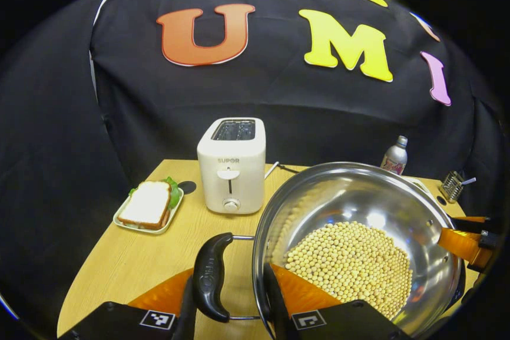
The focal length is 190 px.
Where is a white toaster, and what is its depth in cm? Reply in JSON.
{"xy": [231, 147], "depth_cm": 29.3}
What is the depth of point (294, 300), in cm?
8.7
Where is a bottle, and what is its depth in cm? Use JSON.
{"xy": [396, 156], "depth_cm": 31.1}
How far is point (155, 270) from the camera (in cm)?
26.2
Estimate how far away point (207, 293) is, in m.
0.100
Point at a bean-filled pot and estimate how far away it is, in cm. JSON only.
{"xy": [341, 191], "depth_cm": 21.5}
